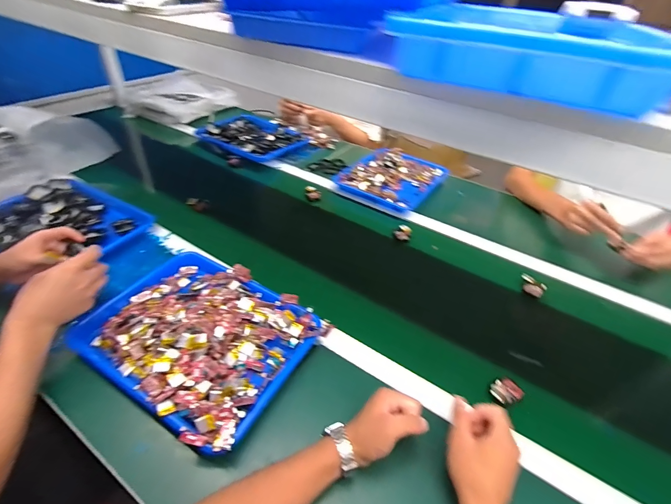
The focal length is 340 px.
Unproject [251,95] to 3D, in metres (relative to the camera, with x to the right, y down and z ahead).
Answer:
(-0.487, -0.910, 1.972)

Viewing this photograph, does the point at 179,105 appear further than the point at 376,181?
Yes

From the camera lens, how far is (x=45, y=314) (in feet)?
1.504

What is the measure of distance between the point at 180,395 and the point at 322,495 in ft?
0.719

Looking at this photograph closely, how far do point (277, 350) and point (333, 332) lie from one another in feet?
0.338

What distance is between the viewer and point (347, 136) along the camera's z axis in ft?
4.163

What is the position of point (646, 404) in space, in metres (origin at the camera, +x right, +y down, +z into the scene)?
(0.678, 0.331, 0.739)

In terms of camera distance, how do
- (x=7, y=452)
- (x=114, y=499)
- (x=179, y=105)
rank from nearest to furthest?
1. (x=7, y=452)
2. (x=114, y=499)
3. (x=179, y=105)

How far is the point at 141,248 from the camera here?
0.714m

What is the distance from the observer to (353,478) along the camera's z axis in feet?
1.363

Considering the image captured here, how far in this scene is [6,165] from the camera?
2.461 feet

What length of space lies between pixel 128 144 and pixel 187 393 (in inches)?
50.04

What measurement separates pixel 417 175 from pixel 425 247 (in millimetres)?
315

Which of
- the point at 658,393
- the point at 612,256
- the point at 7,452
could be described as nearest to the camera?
the point at 7,452

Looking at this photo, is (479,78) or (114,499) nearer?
(479,78)

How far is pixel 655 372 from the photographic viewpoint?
720mm

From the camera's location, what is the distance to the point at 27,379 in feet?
1.441

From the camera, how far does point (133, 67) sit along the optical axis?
1270 millimetres

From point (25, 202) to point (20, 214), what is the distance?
0.040 metres

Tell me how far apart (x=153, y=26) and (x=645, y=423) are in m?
1.199

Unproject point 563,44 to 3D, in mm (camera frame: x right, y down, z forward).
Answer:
(171, -155, 254)

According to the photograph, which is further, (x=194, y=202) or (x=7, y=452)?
(x=194, y=202)

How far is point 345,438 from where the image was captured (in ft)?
1.342
